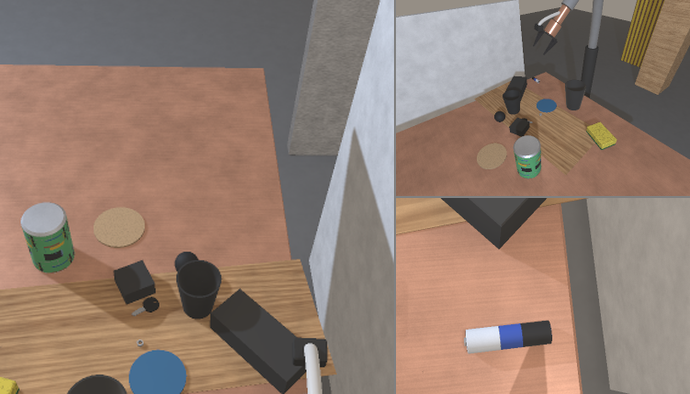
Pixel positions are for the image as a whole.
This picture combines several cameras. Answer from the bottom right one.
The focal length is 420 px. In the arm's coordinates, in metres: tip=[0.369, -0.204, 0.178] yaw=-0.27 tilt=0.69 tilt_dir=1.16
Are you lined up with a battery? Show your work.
Battery: pixel (508, 336)
Where the gripper would land if it went straight down: (505, 369)
Gap right in the image ≈ 0.001 m
Gap up in the image ≈ 0.019 m
Image right, in the arm's axes = (cos(yaw), sin(yaw)) = (cos(-0.27), sin(-0.27)) = (0.964, -0.267)
Image up, in the arm's axes = (-sin(yaw), cos(yaw)) = (0.267, 0.964)
Move = gap right × image right + gap up × image up = 0.001 × (0.964, -0.267) + 0.019 × (0.267, 0.964) = (0.006, 0.018) m
Goal = tip + move = (0.369, -0.204) + (0.006, 0.018) = (0.375, -0.186) m
Distance to move = √(0.006² + 0.018²) = 0.019 m
Lined up (within 0.02 m)? 0.019 < 0.02, so yes
